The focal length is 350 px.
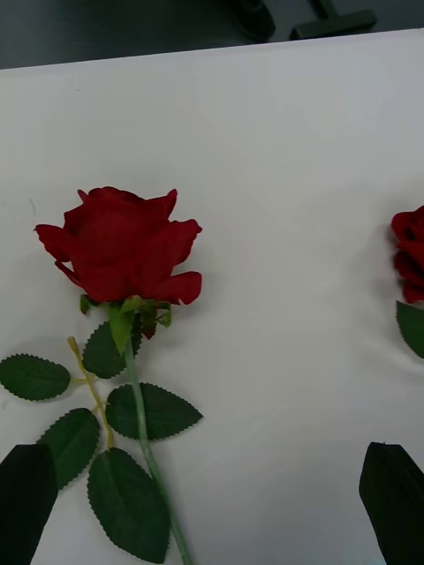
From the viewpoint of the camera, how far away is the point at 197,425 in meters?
0.228

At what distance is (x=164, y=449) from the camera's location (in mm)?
220

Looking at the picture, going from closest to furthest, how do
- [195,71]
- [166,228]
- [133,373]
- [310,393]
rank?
[166,228]
[133,373]
[310,393]
[195,71]

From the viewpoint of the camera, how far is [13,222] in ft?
0.744

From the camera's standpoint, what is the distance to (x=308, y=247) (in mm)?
273

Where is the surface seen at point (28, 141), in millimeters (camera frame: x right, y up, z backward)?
(-126, 99, -239)

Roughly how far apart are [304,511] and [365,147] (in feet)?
0.967

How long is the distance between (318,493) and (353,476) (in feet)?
0.098

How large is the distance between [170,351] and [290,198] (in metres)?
0.153

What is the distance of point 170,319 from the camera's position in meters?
0.232

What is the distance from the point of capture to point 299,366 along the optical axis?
0.251 metres

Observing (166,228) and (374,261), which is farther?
(374,261)

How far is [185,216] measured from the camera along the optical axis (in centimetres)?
25.5

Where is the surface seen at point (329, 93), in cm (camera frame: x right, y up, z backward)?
(10.8, 17.1, -31.0)

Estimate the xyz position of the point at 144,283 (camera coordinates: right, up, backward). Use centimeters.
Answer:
(-3.5, -0.1, -18.5)

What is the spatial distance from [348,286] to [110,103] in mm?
231

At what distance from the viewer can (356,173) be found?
0.298 meters

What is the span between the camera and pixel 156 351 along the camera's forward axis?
0.758 feet

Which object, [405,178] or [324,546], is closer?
[324,546]

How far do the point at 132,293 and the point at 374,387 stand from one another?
197 millimetres

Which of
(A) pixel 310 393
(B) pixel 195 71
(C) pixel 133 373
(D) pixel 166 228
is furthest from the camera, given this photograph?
(B) pixel 195 71

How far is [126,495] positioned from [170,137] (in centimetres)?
24.8

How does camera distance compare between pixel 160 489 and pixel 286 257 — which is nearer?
pixel 160 489
